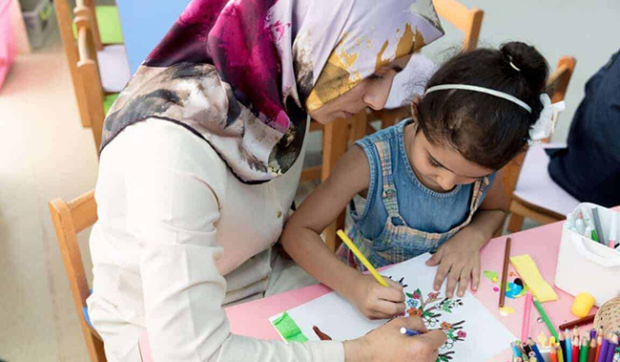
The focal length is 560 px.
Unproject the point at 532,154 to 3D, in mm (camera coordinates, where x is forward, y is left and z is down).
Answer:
(1878, -744, -89)

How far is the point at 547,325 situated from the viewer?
0.93 m

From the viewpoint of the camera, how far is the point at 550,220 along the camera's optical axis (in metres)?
1.69

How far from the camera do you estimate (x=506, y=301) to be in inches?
38.9

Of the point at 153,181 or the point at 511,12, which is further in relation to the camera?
the point at 511,12

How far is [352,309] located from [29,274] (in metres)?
1.57

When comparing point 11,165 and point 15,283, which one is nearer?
point 15,283

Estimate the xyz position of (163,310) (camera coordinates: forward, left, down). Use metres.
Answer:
(0.76, 0.20, 0.18)

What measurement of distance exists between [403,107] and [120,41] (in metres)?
1.27

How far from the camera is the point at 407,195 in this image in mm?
1238

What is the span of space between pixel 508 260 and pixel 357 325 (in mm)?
337

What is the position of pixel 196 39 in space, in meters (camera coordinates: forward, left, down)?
(0.91, 0.19, -0.23)

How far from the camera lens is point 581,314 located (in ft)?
3.14

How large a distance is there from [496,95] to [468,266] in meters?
0.31

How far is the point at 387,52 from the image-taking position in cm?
90

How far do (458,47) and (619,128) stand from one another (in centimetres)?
61

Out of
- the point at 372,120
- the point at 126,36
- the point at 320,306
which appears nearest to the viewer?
the point at 320,306

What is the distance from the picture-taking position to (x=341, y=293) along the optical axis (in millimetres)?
981

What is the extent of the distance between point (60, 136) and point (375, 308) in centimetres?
235

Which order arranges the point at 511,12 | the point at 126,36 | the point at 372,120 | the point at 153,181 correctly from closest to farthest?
the point at 153,181
the point at 126,36
the point at 372,120
the point at 511,12

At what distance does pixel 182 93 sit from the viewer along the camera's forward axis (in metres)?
0.86

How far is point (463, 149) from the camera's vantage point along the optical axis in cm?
102
